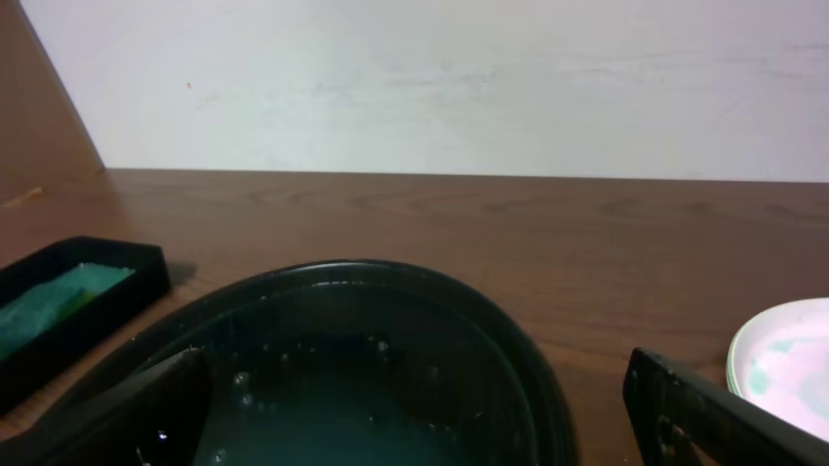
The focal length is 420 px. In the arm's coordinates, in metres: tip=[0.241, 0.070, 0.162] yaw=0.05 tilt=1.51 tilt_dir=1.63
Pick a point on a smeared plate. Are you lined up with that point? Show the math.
Smeared plate: pixel (779, 354)
Spot straight below the gripper: below the picture
Gap right in the picture: about 0.224 m
Gap up in the picture: about 0.143 m
Picture right, in the arm's axes = (cos(yaw), sin(yaw)) = (cos(0.05), sin(0.05)) = (0.999, 0.050)
Picture up, in the arm's axes = (-sin(yaw), cos(yaw)) = (-0.050, 0.999)
Move = gap right * picture right + gap up * picture up = 0.224 * (0.999, 0.050) + 0.143 * (-0.050, 0.999) = (0.217, 0.154) m
New position = tip + move = (0.241, 0.070) + (0.217, 0.154) = (0.458, 0.224) m
Length of the move = sqrt(0.217^2 + 0.154^2) = 0.266 m
Lined up (within 0.02 m)? 0.266 >= 0.02, so no
